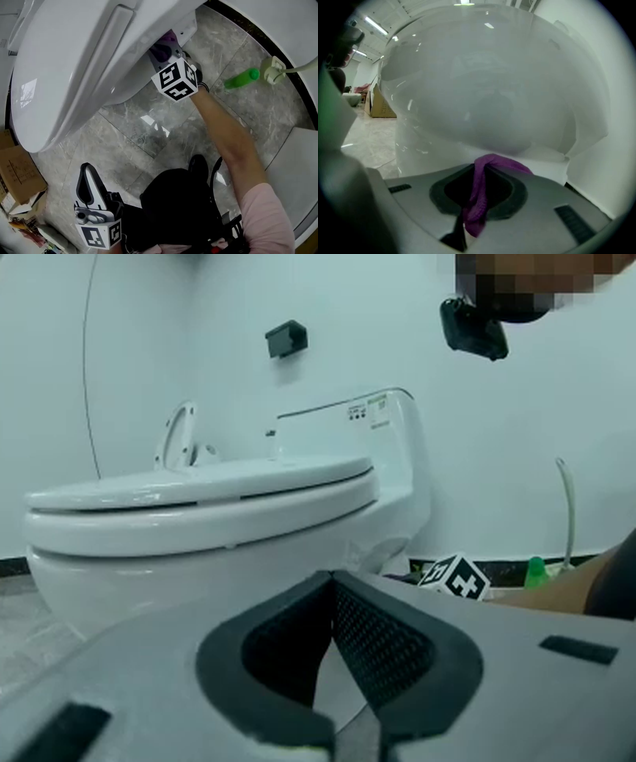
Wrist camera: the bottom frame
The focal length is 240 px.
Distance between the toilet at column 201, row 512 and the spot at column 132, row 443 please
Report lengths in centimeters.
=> 165.6 centimeters
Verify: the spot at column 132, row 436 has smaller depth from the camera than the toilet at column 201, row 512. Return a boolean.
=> False
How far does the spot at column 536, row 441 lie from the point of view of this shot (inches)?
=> 20.9 inches
